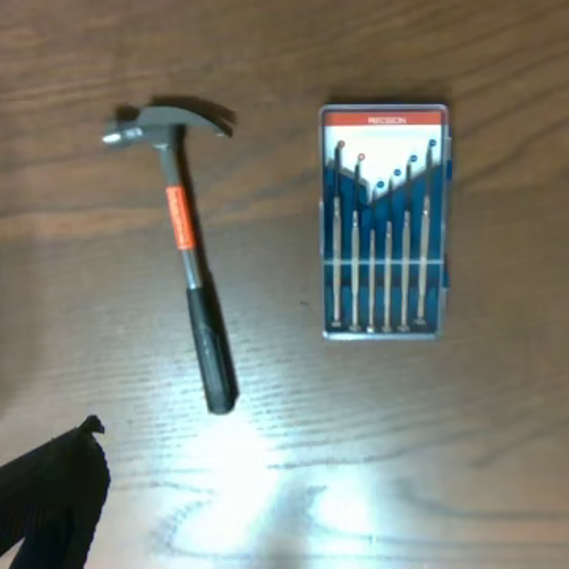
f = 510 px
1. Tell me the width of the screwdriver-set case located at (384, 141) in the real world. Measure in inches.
2.8in
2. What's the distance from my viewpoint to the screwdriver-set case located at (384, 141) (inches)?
11.2in
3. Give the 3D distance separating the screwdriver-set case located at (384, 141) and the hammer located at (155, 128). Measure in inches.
4.9in
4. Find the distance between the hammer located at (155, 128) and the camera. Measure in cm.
27.4cm
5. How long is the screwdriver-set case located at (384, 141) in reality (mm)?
132mm
